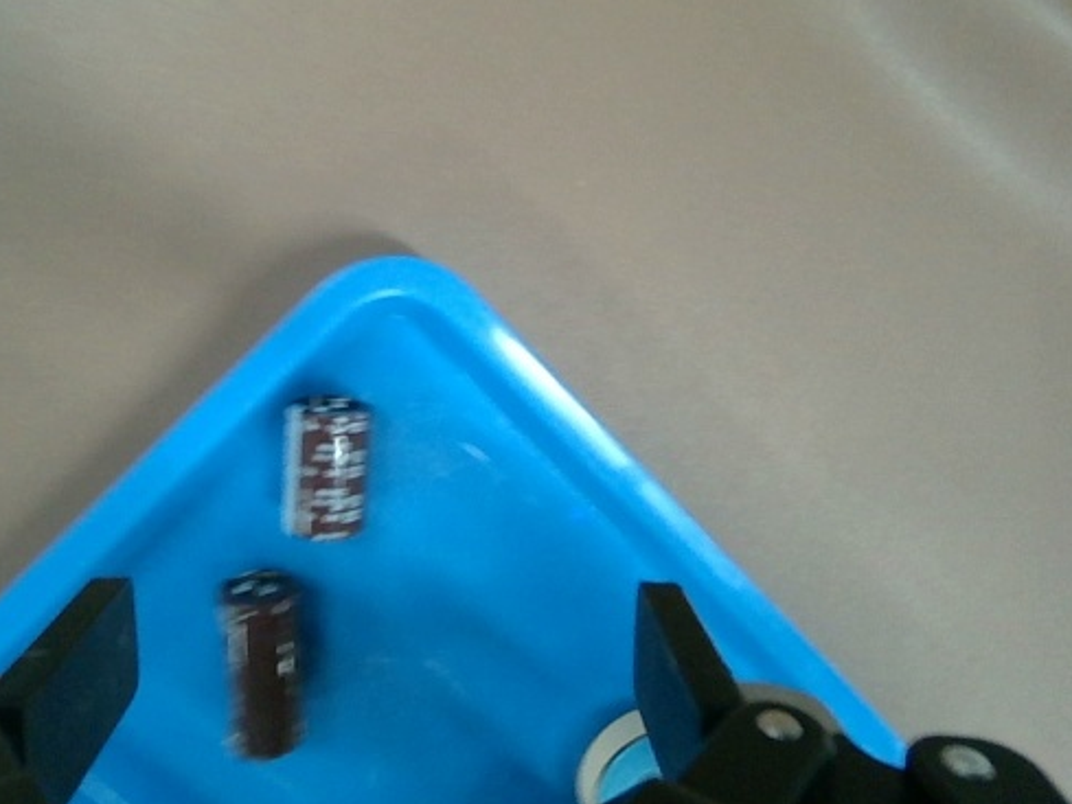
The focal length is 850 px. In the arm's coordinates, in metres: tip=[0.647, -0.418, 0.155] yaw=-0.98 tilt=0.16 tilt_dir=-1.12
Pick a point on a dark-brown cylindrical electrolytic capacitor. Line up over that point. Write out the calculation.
Dark-brown cylindrical electrolytic capacitor: at (259, 603)
Spot straight below the gripper: (349, 449)
Error right in the picture ≈ -0.033 m
Error up in the picture ≈ -0.055 m
Picture right, in the arm's axes = (cos(yaw), sin(yaw)) = (cos(-0.98), sin(-0.98)) = (0.557, -0.830)
Picture up, in the arm's axes = (-sin(yaw), cos(yaw)) = (0.830, 0.557)
Move = error right × picture right + error up × picture up = -0.033 × (0.557, -0.830) + (-0.055) × (0.830, 0.557) = (-0.064, -0.003) m
New position = tip + move = (0.647, -0.418) + (-0.064, -0.003) = (0.583, -0.421) m
Distance to move = √((-0.064)² + (-0.003)²) = 0.064 m
Lined up to begin with (within 0.02 m)? 0.064 ≥ 0.02, so no
